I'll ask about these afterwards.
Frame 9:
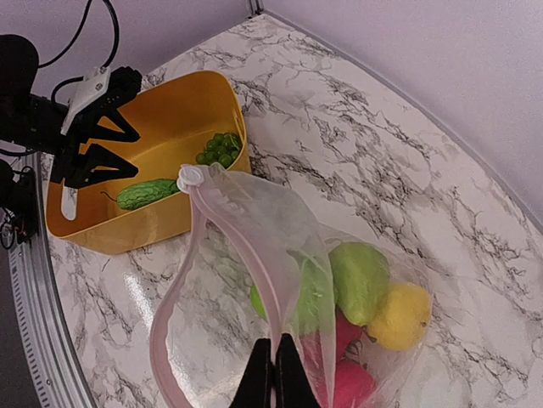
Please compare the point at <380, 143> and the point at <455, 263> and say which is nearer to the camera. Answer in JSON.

{"result": "point at <455, 263>"}

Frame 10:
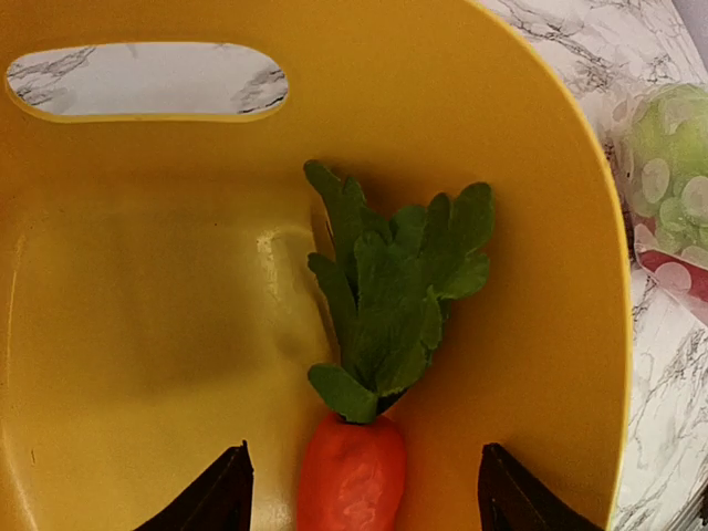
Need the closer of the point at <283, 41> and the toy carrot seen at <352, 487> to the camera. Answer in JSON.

{"result": "point at <283, 41>"}

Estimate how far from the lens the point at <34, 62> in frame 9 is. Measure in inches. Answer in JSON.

{"result_in": 6.6}

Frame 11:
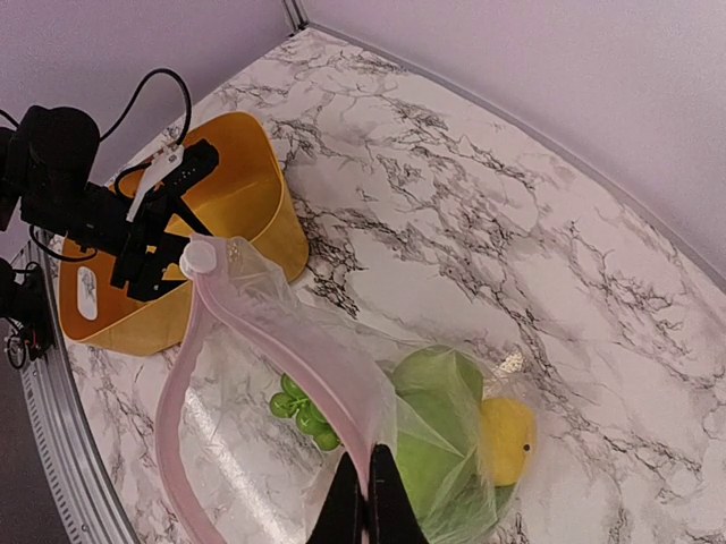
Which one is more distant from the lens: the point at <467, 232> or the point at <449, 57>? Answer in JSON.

{"result": "point at <449, 57>"}

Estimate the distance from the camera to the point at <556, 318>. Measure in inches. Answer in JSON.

{"result_in": 13.9}

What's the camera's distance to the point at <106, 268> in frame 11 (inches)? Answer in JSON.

{"result_in": 18.5}

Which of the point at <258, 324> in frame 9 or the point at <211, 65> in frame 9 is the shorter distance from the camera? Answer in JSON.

{"result": "point at <258, 324> in frame 9"}

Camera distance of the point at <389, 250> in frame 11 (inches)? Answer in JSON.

{"result_in": 17.0}

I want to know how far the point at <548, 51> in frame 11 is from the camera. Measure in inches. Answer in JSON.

{"result_in": 14.1}

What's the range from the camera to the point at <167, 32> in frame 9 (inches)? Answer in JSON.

{"result_in": 25.4}

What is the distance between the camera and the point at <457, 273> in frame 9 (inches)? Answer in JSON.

{"result_in": 12.6}

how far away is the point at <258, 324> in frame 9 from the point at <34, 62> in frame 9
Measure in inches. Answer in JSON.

{"result_in": 14.5}

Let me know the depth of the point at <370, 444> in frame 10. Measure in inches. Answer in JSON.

{"result_in": 4.7}

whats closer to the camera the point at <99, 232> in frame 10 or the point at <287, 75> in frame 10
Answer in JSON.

{"result": "point at <287, 75> in frame 10"}

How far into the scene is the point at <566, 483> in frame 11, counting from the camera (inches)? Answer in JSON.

{"result_in": 11.1}

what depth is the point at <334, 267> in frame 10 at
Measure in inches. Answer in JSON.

{"result_in": 4.8}

